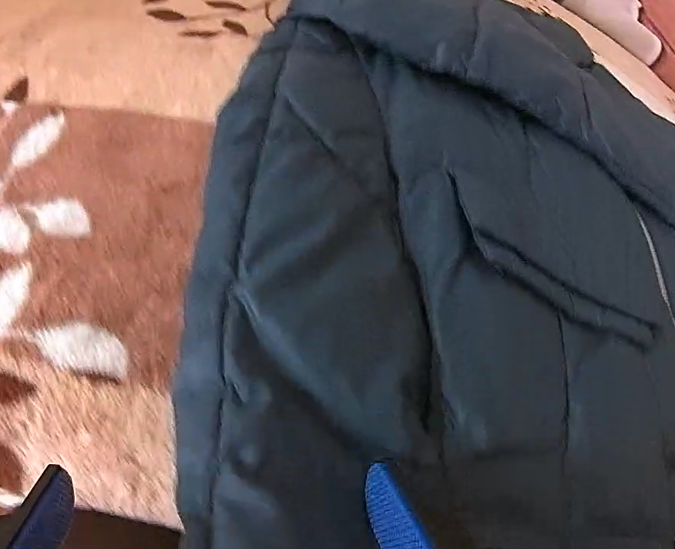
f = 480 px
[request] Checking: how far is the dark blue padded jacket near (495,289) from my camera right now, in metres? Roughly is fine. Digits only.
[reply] 0.18
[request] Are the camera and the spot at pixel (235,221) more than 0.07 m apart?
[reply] Yes.
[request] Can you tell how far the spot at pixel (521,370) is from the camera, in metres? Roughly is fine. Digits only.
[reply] 0.16
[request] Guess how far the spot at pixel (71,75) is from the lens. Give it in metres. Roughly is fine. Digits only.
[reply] 0.22
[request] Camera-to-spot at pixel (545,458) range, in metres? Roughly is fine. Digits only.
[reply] 0.15
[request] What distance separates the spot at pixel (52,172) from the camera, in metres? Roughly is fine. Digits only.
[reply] 0.18
